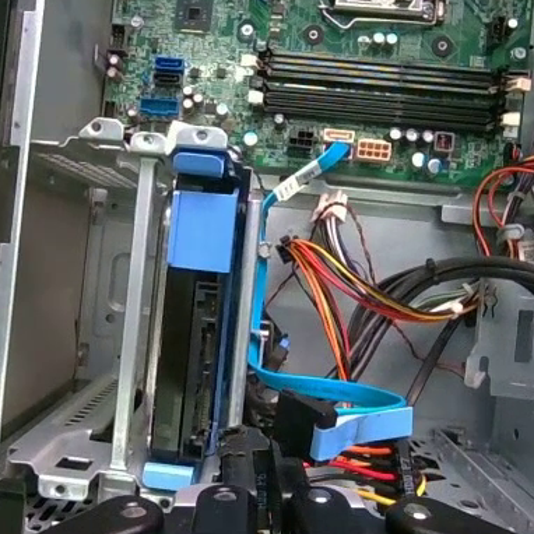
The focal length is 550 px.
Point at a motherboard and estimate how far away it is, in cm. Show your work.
Pixel: (299, 28)
Endpoints: (114, 17), (528, 47)
Apparent span = sqrt((528 - 114)^2 + (47 - 17)^2) = 415 px
True span ≈ 25.0 cm
Distance = focal length * true span / apparent span = 550 * 25.0 / 415 = 33.1 cm
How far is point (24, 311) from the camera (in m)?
0.250
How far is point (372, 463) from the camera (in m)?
0.179
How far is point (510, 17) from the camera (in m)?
0.318
